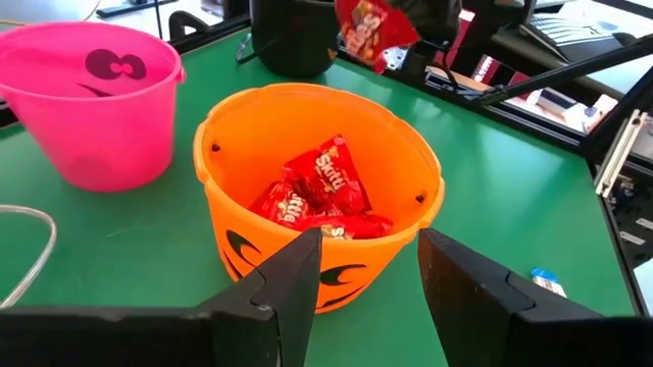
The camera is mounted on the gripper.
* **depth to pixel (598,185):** 54 centimeters
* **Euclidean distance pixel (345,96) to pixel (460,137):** 34 centimeters
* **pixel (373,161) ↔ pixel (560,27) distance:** 94 centimeters
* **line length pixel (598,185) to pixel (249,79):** 60 centimeters
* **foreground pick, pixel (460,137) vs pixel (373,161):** pixel (373,161)
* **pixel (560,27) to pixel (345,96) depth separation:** 61 centimeters
